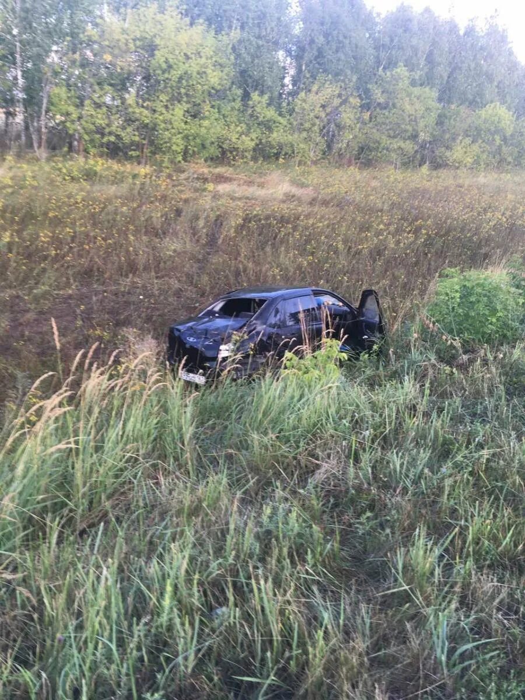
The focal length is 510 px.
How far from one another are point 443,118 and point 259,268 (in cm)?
2817

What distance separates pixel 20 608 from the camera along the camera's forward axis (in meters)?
2.37

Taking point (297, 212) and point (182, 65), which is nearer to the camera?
point (297, 212)

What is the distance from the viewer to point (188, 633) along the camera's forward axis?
7.32ft

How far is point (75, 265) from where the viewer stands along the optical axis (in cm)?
1091

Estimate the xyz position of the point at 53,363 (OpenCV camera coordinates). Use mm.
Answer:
(-3021, 199, 7441)

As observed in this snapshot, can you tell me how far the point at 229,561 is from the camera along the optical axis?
2.64 metres

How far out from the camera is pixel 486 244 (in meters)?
14.1

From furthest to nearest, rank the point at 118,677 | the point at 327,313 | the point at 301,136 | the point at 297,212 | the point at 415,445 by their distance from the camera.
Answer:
the point at 301,136
the point at 297,212
the point at 327,313
the point at 415,445
the point at 118,677

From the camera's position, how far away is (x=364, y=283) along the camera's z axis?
37.8 feet

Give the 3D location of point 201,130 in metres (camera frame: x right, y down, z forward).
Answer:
(-2.65, -9.51, 22.30)

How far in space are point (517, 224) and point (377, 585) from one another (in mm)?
15281

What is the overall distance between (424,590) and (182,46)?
25301 mm

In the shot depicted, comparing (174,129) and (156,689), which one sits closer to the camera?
(156,689)

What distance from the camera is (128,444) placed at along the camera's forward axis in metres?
3.66

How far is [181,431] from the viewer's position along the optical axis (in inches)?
161

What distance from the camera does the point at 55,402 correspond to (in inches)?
132

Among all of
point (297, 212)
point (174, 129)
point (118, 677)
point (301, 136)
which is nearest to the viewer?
point (118, 677)

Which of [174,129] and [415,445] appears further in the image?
[174,129]

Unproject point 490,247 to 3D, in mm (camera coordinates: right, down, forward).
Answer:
(6222, -2812, 14031)

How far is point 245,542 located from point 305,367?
2.66 meters

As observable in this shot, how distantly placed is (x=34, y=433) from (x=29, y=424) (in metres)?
1.21

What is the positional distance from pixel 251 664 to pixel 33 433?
2.14 m
